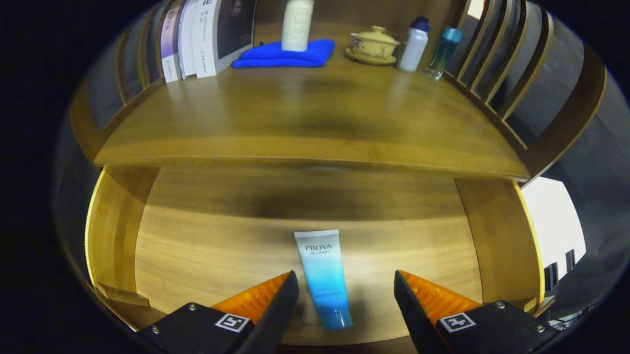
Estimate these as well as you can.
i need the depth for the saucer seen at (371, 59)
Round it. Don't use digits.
ten inches

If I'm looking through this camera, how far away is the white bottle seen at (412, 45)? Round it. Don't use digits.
nine inches

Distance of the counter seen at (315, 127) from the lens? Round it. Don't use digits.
six inches

